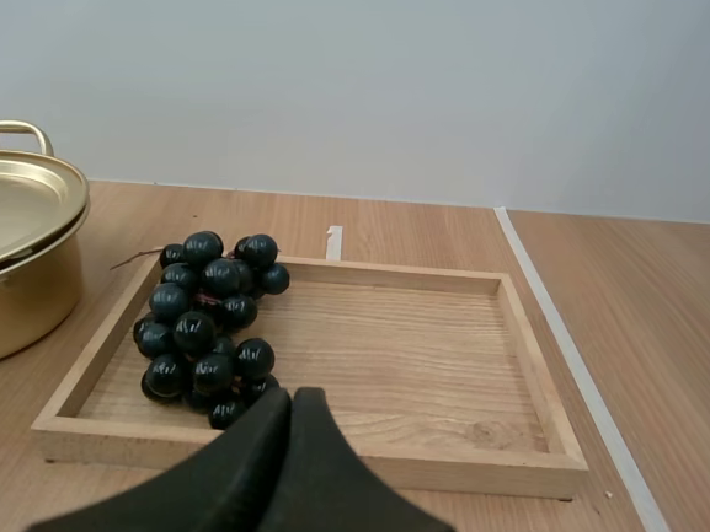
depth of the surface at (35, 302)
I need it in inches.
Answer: The depth is 10.6 inches.
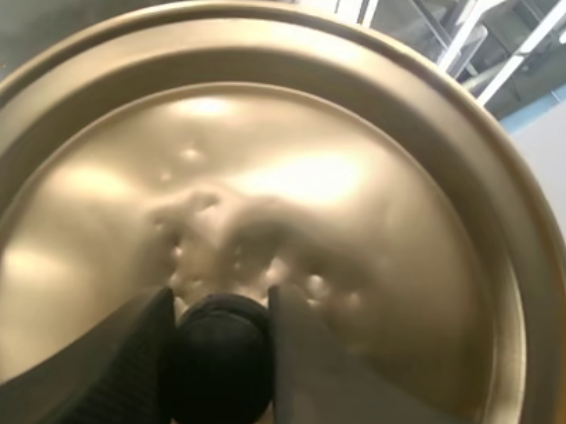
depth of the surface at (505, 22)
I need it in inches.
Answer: The depth is 202.6 inches.
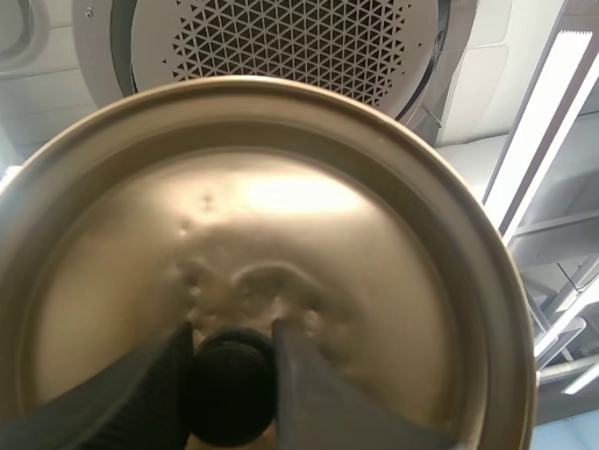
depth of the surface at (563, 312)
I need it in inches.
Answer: The depth is 167.4 inches.
